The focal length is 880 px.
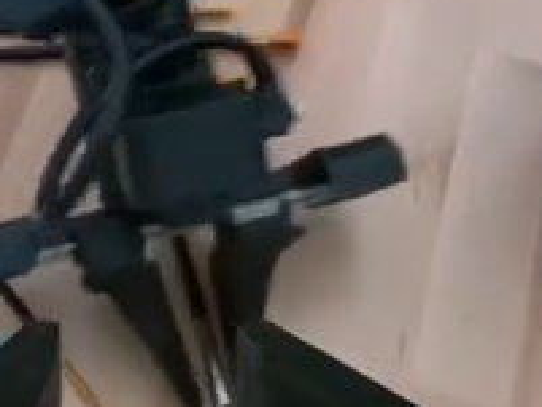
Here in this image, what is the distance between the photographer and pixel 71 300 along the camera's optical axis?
37.9 cm

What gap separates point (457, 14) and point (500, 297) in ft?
0.54

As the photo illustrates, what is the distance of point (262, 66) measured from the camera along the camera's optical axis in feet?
1.13

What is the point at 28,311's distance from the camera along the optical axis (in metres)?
0.37

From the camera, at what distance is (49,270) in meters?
0.39

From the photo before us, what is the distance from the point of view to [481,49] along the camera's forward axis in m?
0.48

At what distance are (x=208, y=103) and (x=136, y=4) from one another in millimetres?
44

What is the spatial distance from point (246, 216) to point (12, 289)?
11.1 cm

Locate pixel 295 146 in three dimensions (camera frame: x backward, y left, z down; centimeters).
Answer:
(-43.6, -1.0, -2.7)

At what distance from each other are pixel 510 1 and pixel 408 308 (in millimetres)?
194

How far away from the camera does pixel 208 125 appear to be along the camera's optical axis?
30.7cm

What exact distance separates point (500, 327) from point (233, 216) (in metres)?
0.13

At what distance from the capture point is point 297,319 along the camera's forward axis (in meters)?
0.39

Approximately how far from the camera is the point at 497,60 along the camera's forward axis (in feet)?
1.57

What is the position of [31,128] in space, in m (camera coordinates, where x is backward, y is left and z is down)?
(-0.425, 0.120, -0.038)

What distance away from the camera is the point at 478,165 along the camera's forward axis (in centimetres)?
44.2

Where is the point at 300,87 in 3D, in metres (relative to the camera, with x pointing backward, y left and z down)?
(-0.455, -0.013, -0.058)
